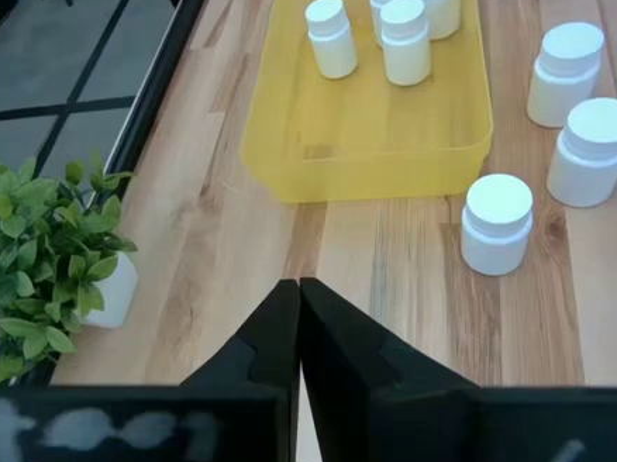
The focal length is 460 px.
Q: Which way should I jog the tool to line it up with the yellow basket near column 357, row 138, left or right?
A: Right, that's it.
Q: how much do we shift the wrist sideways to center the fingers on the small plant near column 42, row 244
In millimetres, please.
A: Looks like 167 millimetres left.
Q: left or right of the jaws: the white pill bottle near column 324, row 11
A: I'm going with right.
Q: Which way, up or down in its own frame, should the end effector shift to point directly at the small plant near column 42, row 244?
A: For pointing at the small plant near column 42, row 244, the required vertical shift in the gripper frame is down.
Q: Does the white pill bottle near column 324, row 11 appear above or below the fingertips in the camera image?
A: In the camera image, the white pill bottle near column 324, row 11 is above the fingertips.
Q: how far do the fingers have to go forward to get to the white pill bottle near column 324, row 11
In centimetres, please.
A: The white pill bottle near column 324, row 11 is 36.0 centimetres ahead.
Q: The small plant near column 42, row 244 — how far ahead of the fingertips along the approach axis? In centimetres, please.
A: About 20.2 centimetres.
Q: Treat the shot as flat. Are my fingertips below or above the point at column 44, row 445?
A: The fingertips appear above the point at column 44, row 445 in the shot.
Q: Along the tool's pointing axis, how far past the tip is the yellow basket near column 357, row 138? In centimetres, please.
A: Something like 32.4 centimetres.
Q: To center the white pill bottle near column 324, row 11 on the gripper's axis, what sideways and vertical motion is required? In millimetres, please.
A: It's 47 millimetres right and 92 millimetres up in the gripper's frame.
